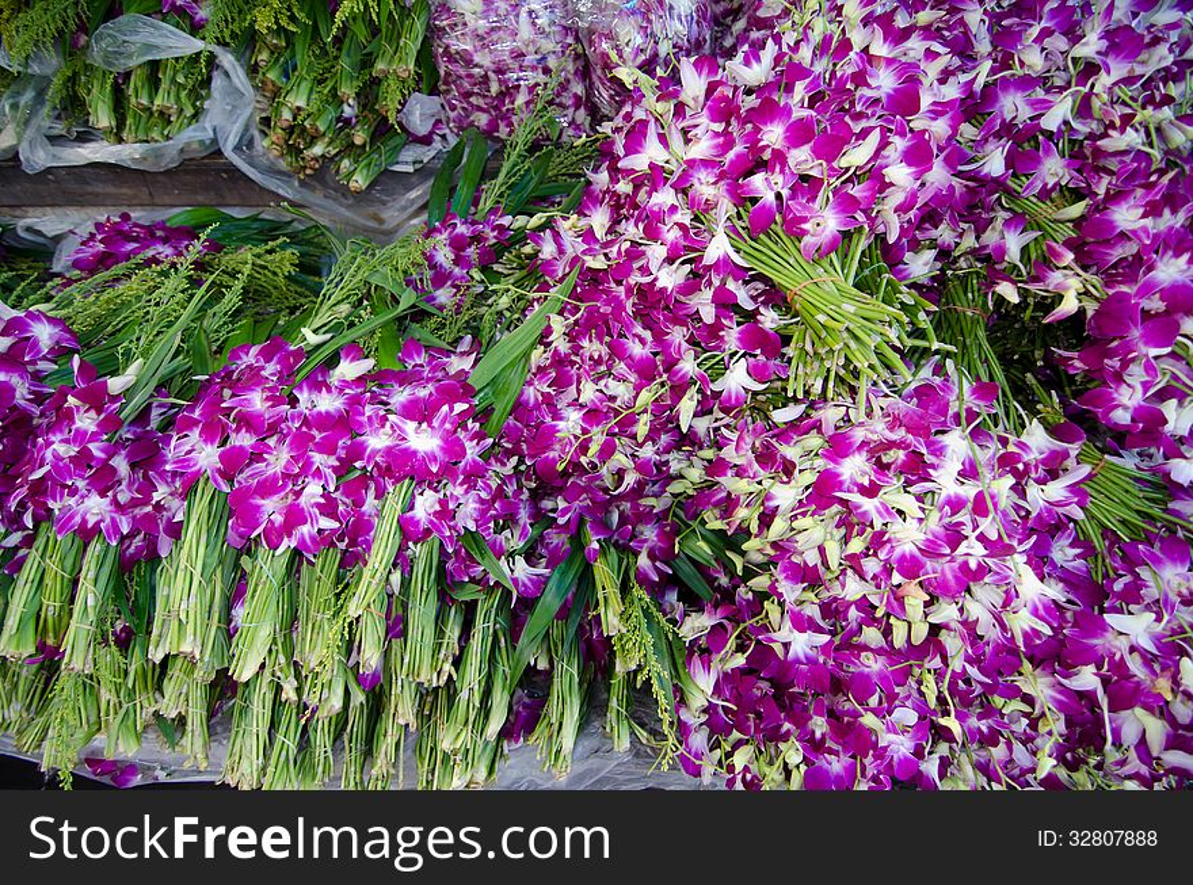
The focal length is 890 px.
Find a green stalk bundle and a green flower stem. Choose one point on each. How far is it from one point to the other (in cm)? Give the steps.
Green stalk bundle: pixel (838, 313), depth ≈ 74.1 cm
Green flower stem: pixel (193, 579), depth ≈ 87.0 cm
Offset in the image plane ≈ 64.5 cm
Depth offset = 87.0 − 74.1 = 12.9 cm
Distance = √(offset in the image plane² + depth offset²) = √(64.5² + 12.9²) = 65.8 cm
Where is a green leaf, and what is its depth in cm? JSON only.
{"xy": [547, 609], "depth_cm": 91.9}
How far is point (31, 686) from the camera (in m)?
1.02
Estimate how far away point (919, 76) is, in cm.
76.0
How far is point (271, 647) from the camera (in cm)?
88.2
